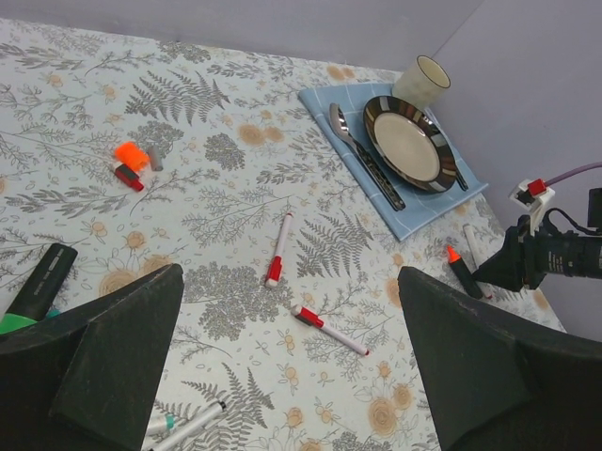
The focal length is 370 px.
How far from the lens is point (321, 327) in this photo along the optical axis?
439 mm

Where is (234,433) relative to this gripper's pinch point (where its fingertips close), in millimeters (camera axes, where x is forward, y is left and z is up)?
(200, 55, -177)

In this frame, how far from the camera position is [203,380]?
0.36 meters

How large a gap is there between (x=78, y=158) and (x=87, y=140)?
0.090 feet

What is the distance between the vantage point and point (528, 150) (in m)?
0.74

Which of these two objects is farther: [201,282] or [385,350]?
[385,350]

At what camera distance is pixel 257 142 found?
541mm

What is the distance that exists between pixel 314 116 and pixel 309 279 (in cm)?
29.9

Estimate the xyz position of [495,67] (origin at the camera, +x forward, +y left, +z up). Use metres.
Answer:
(0.772, -0.426, 0.342)

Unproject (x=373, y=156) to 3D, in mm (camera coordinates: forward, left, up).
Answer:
(645, -140, 127)

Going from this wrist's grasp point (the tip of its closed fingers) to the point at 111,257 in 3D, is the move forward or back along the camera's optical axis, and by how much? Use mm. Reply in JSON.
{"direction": "forward", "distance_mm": 221}

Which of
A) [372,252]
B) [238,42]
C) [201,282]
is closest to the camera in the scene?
[201,282]

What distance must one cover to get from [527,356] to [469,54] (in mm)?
917

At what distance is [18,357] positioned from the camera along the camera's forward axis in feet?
0.20

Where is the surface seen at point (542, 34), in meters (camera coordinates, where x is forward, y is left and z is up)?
(0.697, -0.475, 0.372)

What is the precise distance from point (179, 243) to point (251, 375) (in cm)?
16.2

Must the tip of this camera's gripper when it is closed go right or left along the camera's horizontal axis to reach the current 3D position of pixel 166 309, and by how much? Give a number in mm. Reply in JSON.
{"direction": "left", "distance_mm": 44}

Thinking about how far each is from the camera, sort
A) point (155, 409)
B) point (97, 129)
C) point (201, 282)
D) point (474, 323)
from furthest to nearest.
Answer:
point (97, 129) → point (201, 282) → point (155, 409) → point (474, 323)

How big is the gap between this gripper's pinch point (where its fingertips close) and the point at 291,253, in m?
0.33

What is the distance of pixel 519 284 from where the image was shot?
0.55 meters

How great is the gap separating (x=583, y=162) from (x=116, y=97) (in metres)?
0.79

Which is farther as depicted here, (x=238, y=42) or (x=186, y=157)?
(x=238, y=42)

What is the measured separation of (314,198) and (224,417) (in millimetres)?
311

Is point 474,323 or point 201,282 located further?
point 201,282

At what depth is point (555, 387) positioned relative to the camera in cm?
6.1

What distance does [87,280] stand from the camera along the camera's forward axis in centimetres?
35.1

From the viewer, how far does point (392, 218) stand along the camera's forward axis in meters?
0.59
